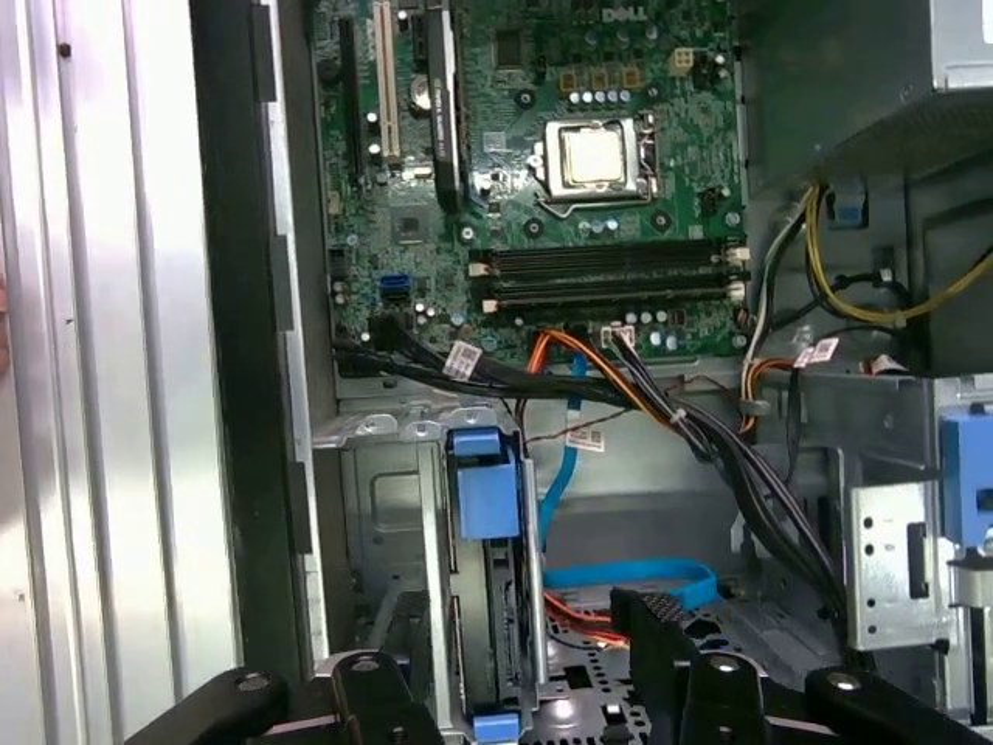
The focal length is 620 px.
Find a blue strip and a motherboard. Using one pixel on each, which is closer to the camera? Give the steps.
Blue strip: pixel (698, 593), depth: about 21.1 cm
Motherboard: pixel (532, 163), depth: about 35.8 cm
Comparison: 21.1 < 35.8
Closer: blue strip
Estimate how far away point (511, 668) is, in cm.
23.3
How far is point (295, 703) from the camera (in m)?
0.100
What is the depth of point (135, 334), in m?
0.373
